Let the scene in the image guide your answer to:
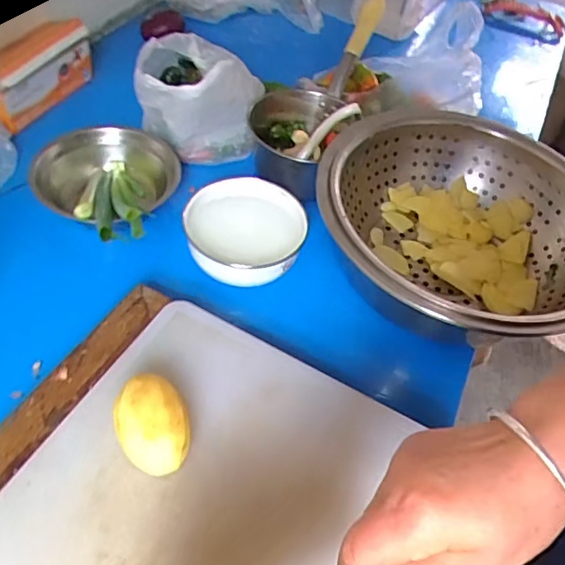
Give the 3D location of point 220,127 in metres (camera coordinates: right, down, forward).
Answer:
(-0.084, -0.208, 0.743)

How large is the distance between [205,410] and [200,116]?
0.39 metres

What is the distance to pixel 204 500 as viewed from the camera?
437mm

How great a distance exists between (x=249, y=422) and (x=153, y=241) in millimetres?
261

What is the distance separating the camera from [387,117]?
69.8 centimetres

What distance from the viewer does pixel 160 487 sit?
43.6 centimetres

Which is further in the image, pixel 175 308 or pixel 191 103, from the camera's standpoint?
pixel 191 103

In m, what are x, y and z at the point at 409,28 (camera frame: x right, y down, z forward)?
(0.240, -0.481, 1.050)

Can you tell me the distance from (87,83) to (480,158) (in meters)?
0.60

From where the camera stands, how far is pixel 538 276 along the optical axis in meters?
0.68

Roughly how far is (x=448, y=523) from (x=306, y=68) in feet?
2.96

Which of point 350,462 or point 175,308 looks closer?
point 350,462

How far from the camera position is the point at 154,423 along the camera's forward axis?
0.42 metres

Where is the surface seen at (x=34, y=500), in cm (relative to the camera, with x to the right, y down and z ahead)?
(-18.8, 16.5, 42.1)

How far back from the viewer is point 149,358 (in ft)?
1.68

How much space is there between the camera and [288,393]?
0.51 metres

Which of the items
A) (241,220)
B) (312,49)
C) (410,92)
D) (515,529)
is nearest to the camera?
(515,529)

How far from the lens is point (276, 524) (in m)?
0.43

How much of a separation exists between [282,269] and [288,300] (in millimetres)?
35

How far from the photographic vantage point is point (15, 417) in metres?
0.47

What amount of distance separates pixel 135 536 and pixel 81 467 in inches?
2.78

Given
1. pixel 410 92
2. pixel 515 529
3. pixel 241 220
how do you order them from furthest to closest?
pixel 410 92 > pixel 241 220 > pixel 515 529

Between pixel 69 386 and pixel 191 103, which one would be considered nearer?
pixel 69 386
